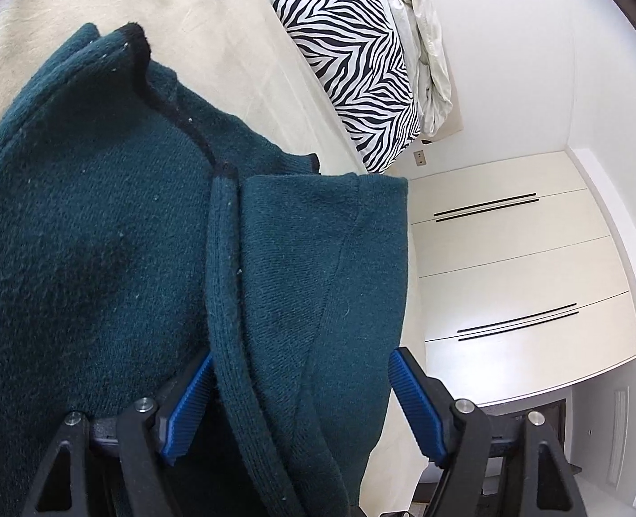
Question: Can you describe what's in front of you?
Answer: A dark teal garment lies on a cream-covered bed between your two gripper fingers, with a zebra-print pillow and white cabinets with black handles in the background.

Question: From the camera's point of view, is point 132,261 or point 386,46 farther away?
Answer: point 386,46

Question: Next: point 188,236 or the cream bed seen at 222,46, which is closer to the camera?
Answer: point 188,236

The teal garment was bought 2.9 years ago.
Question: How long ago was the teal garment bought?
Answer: 2.9 years ago

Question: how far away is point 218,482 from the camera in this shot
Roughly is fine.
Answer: approx. 82mm

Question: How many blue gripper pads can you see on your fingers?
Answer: There are two blue gripper pads.

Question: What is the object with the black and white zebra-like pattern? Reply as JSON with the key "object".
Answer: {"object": "pillow"}

